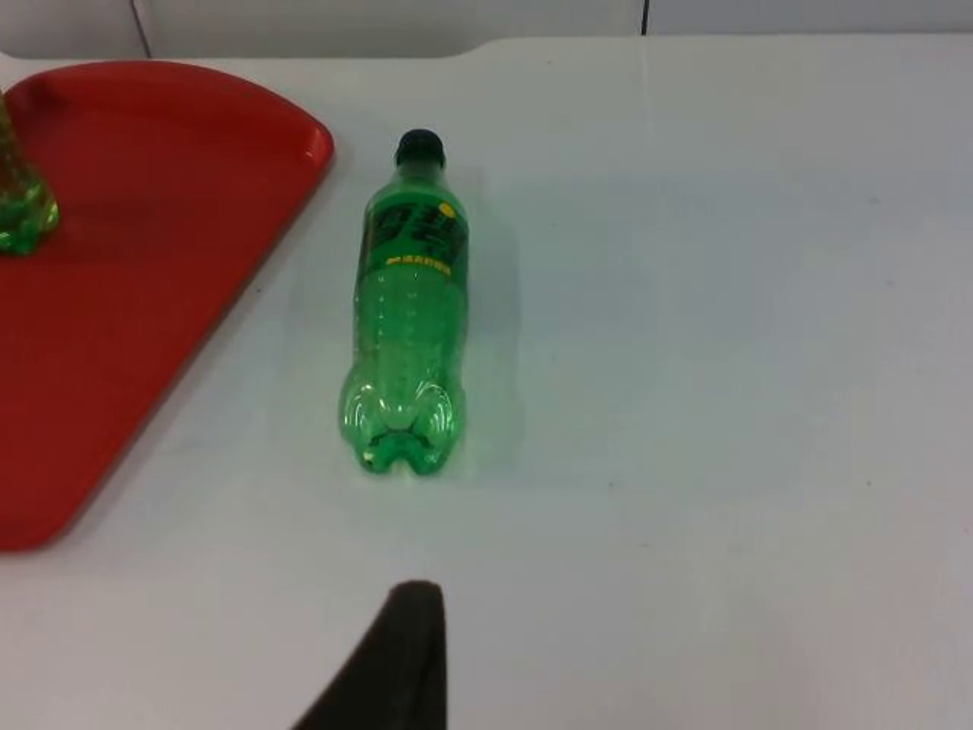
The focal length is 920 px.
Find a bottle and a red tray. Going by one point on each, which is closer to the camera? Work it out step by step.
Bottle: at (403, 402), depth ≈ 44.1 cm
Red tray: at (180, 168), depth ≈ 63.2 cm
Comparison: 44.1 < 63.2
Answer: bottle
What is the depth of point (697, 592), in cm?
42.3
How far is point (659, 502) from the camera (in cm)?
45.4
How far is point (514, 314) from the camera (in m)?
0.54
